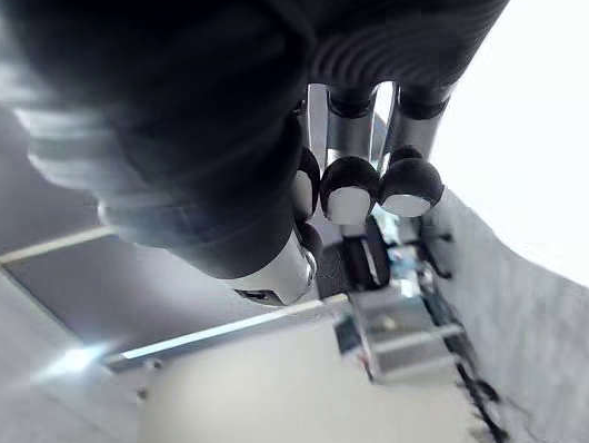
- The spot at pixel 66,153 and the spot at pixel 395,186: which of them is farther from the lens? Tell me briefly.
- The spot at pixel 395,186 lies farther out.
- farther from camera: the spot at pixel 447,43 or the spot at pixel 125,252? Tell me briefly.
- That would be the spot at pixel 125,252.
- Let me check the distance from the spot at pixel 395,186 to the spot at pixel 405,25. In metres, please. Tell me briefly.
- Looks like 0.053 metres.
- The spot at pixel 396,77 is how far from the camera? In metres, please. Tell me briefly.
- 0.089 metres from the camera.
